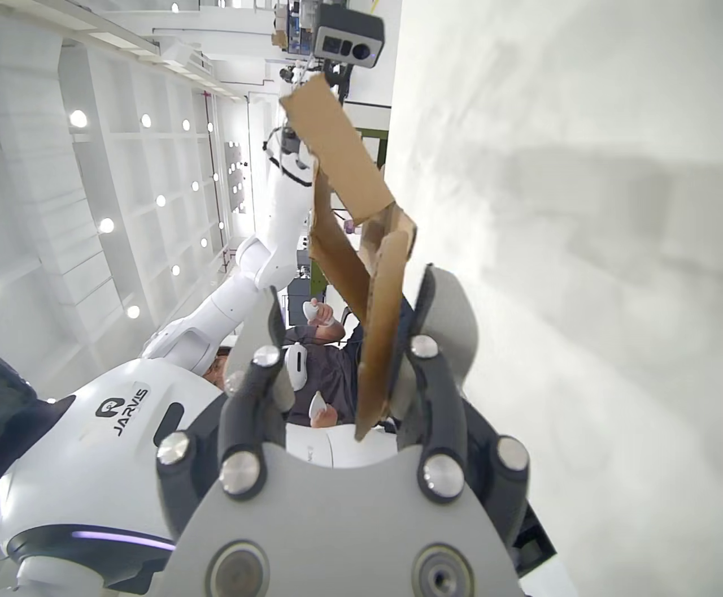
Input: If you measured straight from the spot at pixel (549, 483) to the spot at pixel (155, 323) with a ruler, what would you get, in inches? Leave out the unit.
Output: 249.7
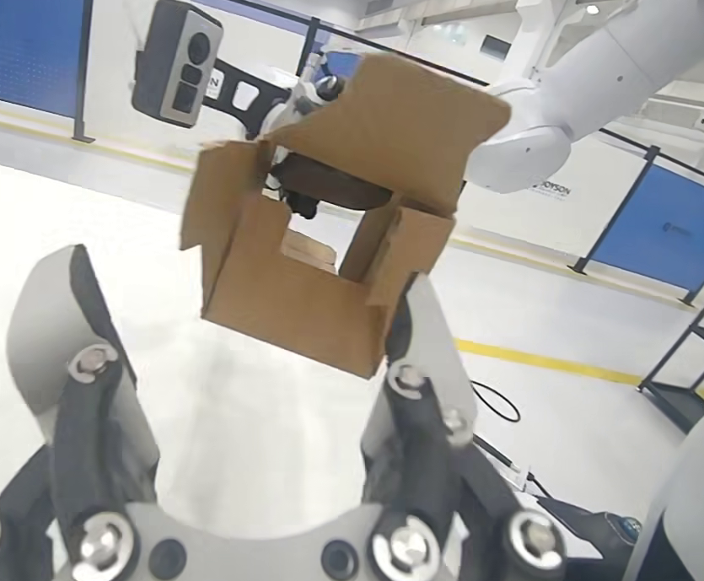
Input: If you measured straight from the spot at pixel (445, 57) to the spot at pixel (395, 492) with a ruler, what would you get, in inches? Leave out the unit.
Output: 248.8
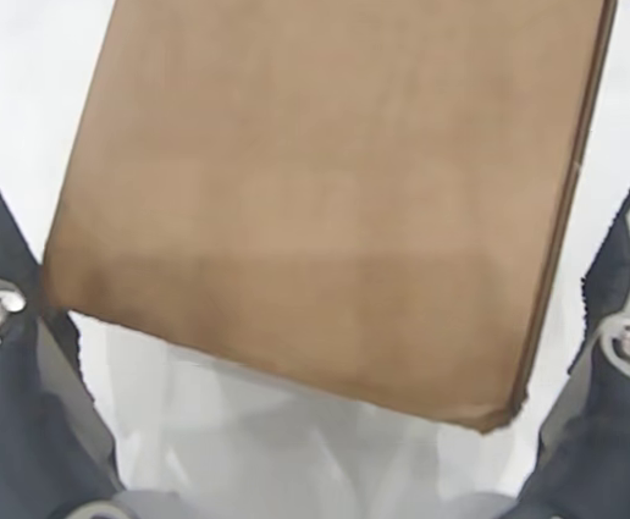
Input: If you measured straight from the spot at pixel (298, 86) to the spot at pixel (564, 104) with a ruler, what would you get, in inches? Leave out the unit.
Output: 1.8
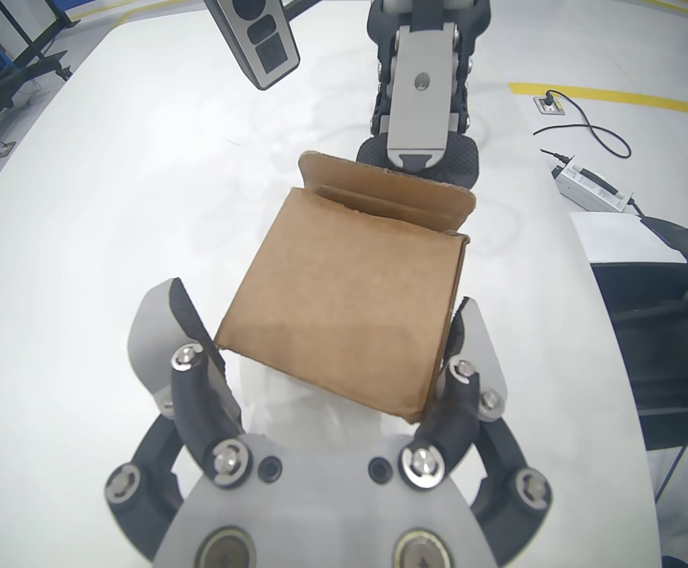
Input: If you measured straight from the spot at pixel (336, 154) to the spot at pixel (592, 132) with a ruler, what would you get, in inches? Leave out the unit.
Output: 59.8
